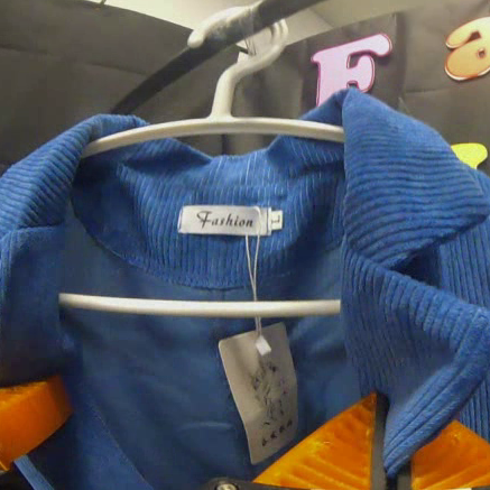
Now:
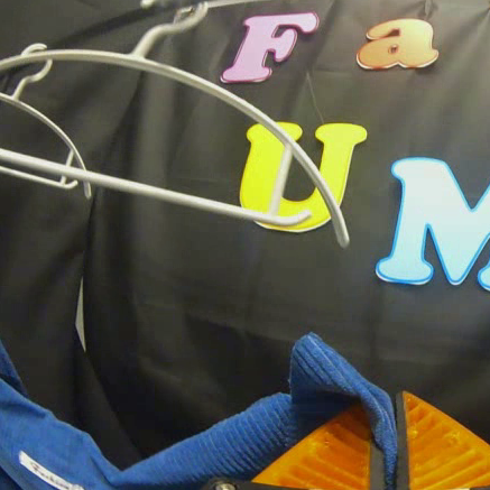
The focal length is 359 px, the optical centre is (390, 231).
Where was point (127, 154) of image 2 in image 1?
hidden
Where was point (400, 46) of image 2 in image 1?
[487, 48]
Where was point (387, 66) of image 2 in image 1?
[482, 73]
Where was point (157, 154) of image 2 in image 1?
hidden
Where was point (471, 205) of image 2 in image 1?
out of view
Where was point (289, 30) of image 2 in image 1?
[363, 57]
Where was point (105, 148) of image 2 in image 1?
hidden
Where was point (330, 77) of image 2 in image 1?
[425, 97]
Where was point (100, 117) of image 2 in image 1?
hidden
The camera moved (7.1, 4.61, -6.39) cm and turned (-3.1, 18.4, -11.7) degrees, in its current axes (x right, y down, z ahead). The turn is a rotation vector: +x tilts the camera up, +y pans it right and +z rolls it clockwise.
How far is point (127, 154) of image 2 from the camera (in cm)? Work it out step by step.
Same point in image 1: hidden, so can't triangulate
Depth ≈ 85.2 cm
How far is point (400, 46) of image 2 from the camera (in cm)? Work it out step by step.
Same point in image 1: (487, 48)
Lens distortion: too large to triangulate
Depth ≈ 86.0 cm
